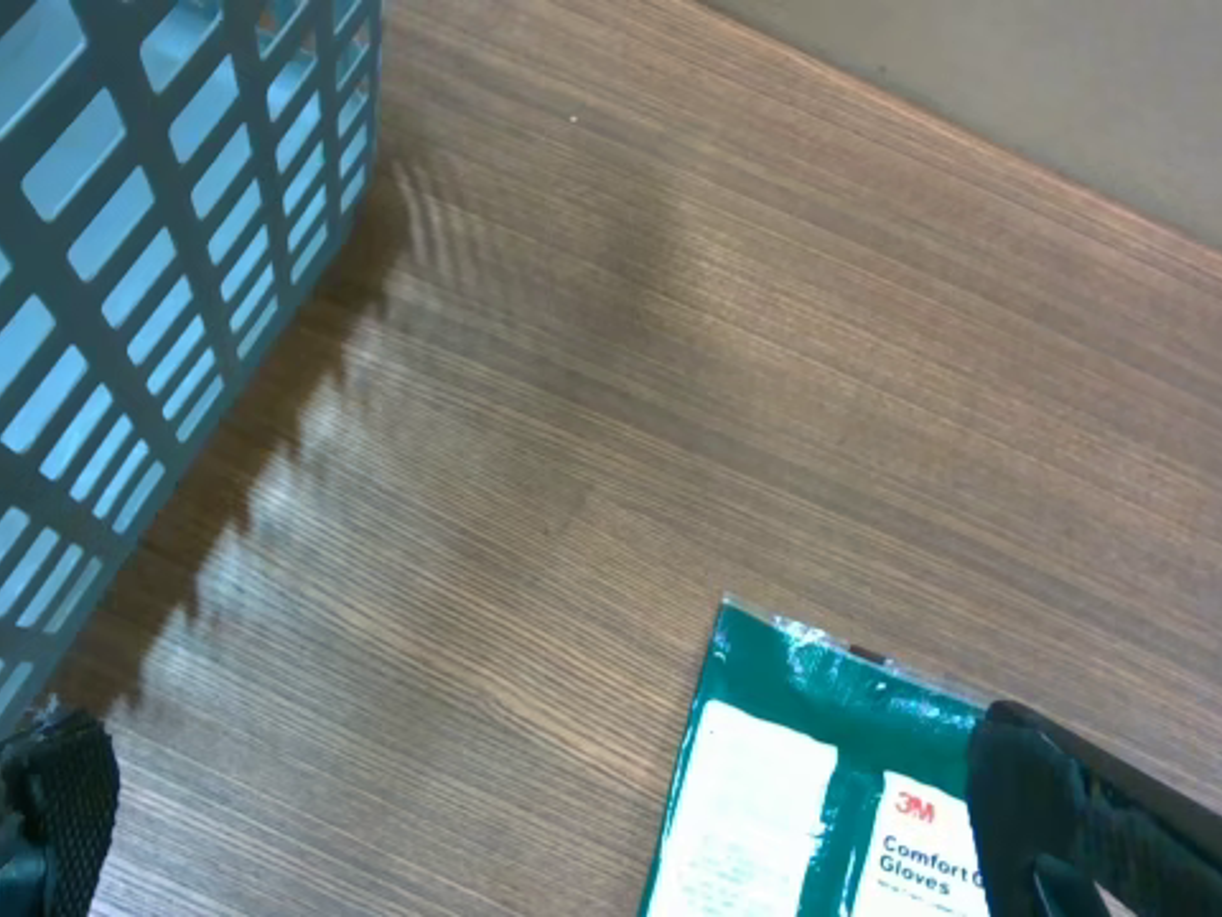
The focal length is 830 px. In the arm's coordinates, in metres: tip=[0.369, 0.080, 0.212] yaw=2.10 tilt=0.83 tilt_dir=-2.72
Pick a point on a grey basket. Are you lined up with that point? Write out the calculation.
Grey basket: at (49, 179)
Where the gripper would land if lowered vertically: (476, 772)
Gap right in the picture ≈ -0.091 m
Gap up in the picture ≈ 0.103 m
Picture right, in the arm's axes = (cos(yaw), sin(yaw)) = (cos(2.10), sin(2.10)) = (-0.505, 0.863)
Picture up, in the arm's axes = (-sin(yaw), cos(yaw)) = (-0.863, -0.505)
Move = gap right · picture right + gap up · picture up = -0.091 · (-0.505, 0.863) + 0.103 · (-0.863, -0.505) = (-0.043, -0.131) m
New position = tip + move = (0.369, 0.080) + (-0.043, -0.131) = (0.326, -0.051) m
Distance to move = √((-0.043)² + (-0.131)²) = 0.138 m
Lined up (within 0.02 m)? 0.138 ≥ 0.02, so no
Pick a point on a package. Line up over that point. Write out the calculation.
Package: at (818, 813)
Where the gripper would land if lowered vertically: (476, 772)
Gap right in the picture ≈ 0.129 m
Gap up in the picture ≈ -0.014 m
Picture right, in the arm's axes = (cos(yaw), sin(yaw)) = (cos(2.10), sin(2.10)) = (-0.505, 0.863)
Picture up, in the arm's axes = (-sin(yaw), cos(yaw)) = (-0.863, -0.505)
Move = gap right · picture right + gap up · picture up = 0.129 · (-0.505, 0.863) + (-0.014) · (-0.863, -0.505) = (-0.053, 0.118) m
New position = tip + move = (0.369, 0.080) + (-0.053, 0.118) = (0.316, 0.198) m
Distance to move = √((-0.053)² + 0.118²) = 0.129 m
Lined up before the move (within 0.02 m)? 0.129 ≥ 0.02, so no
